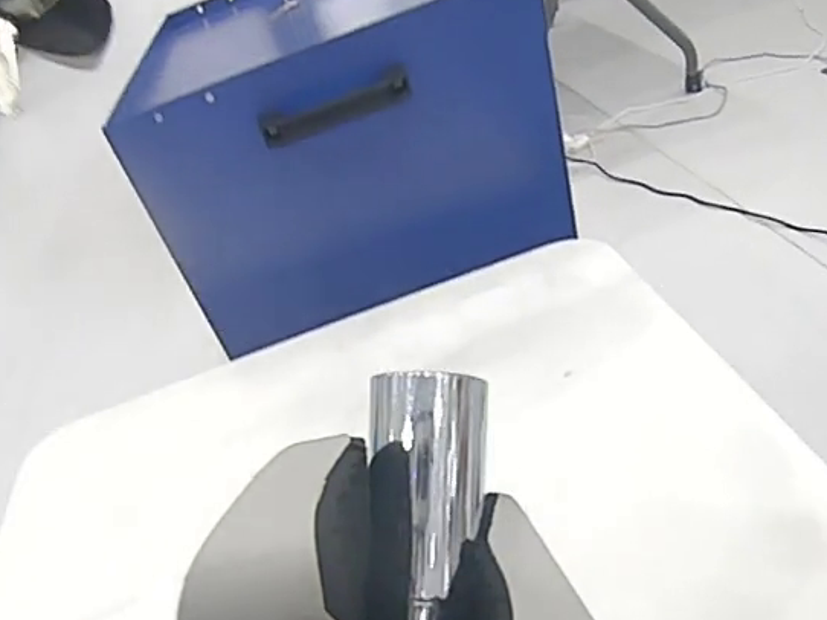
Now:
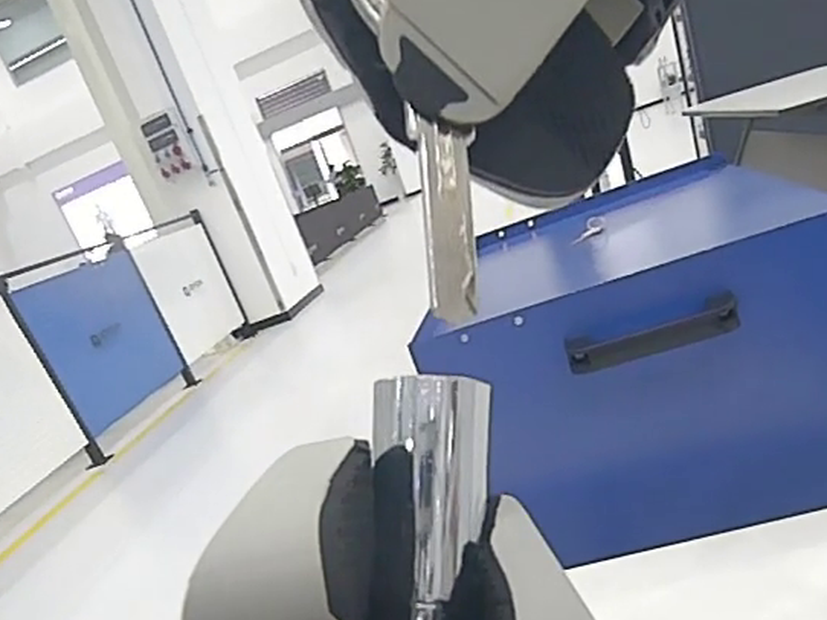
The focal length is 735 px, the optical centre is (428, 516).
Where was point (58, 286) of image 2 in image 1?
out of view
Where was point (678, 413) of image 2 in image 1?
[370, 185]
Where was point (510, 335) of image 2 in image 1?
[203, 112]
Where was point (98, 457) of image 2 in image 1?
out of view
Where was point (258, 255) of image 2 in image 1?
out of view
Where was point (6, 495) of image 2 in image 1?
out of view
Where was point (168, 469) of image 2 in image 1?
out of view
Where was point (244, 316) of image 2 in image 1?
out of view
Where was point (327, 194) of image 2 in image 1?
out of view
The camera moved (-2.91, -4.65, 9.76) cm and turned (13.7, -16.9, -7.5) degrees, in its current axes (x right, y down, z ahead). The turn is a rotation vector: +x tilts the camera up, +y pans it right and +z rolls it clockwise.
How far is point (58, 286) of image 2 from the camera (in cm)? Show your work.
In image 1: out of view, so can't triangulate
Depth: about 437.2 cm
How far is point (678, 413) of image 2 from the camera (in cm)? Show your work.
In image 1: (370, 185)
Lens distortion: small
With the camera's turn undone = (370, 185) rotated by (-13.7, 16.9, 7.5) degrees = (617, 383)
Shift in x = 617 - 678 = -61 px
Pixels from centre = 617 - 428 = 189 px
Depth = (focal length * move right - pixels from centre * move ahead) / shift = (735 * (-2.91) - 189 * 9.76) / (-61) = (-2138.85 - 1844.64) / (-61) = -3983.49 / (-61) = 65.3 cm
